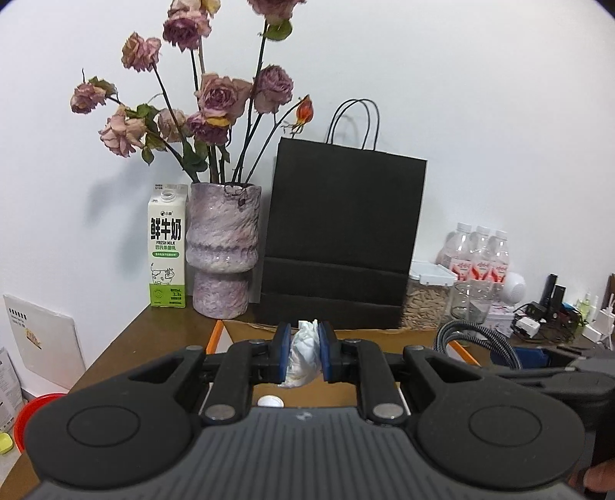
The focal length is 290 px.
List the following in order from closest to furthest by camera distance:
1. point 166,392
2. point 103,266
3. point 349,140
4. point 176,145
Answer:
point 166,392 < point 176,145 < point 349,140 < point 103,266

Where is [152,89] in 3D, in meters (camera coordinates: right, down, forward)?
(-0.338, -0.372, 0.490)

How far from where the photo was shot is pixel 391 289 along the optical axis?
49.8cm

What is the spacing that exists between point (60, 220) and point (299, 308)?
2.204ft

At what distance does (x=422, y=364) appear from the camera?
8.1cm

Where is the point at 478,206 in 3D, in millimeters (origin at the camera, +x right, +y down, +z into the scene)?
(407, -121, 582)

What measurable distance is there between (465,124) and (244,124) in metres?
0.49

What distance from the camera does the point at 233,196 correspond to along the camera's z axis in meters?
0.45

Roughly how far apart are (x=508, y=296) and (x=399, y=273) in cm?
35.6

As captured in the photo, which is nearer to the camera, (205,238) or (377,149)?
(205,238)

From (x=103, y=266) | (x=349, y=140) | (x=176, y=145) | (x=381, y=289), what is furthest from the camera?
(x=103, y=266)

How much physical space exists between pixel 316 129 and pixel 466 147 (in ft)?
1.12

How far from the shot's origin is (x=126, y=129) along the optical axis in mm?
311

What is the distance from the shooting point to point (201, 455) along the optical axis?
0.04 m

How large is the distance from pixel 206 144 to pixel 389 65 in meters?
0.41

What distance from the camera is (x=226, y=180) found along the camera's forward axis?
1.467 ft

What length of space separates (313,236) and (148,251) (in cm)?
30.4

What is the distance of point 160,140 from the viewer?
0.38 meters

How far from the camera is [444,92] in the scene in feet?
1.67

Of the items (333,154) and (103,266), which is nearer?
(333,154)

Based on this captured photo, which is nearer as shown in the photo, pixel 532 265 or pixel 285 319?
pixel 285 319

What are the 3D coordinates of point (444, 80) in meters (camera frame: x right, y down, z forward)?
(0.315, -0.400, 0.502)

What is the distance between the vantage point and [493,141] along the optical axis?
540 mm
